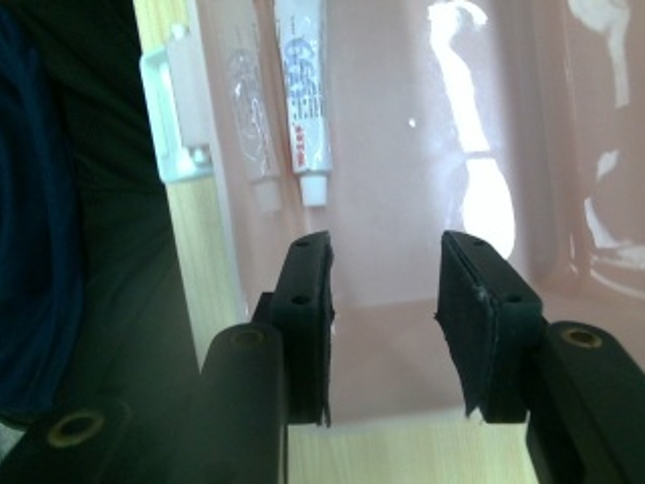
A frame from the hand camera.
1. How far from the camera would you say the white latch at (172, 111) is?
About 145 millimeters from the camera.
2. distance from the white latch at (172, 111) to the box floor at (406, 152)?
About 140 millimeters, straight-line.
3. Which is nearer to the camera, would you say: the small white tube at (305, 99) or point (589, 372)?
Should be point (589, 372).
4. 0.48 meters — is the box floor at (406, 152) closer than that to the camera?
yes
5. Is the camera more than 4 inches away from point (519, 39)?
yes
